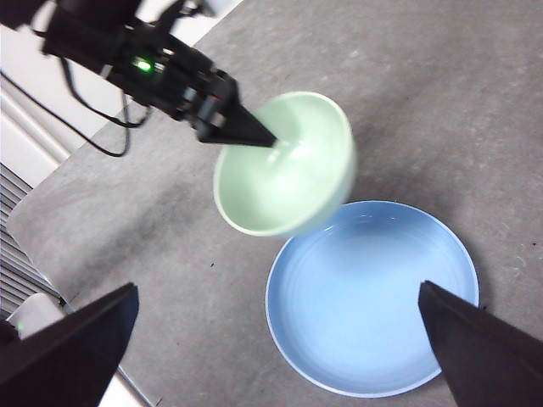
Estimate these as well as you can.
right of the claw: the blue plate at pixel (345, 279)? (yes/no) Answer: yes
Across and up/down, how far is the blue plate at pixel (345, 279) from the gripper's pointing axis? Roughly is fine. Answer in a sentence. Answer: The sideways and vertical offset from the gripper's axis to the blue plate at pixel (345, 279) is 7 cm right and 15 cm down.
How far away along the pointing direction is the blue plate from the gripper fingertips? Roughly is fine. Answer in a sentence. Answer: The fingertips would draw even with the blue plate after a forward move of 24 cm.
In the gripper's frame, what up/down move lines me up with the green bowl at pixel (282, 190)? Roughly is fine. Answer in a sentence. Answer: In gripper coordinates, the vertical correction needed to align with the green bowl at pixel (282, 190) is 6 cm down.
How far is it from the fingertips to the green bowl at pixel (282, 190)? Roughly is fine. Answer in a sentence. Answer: The green bowl is located 28 cm from the end effector's fingertips.
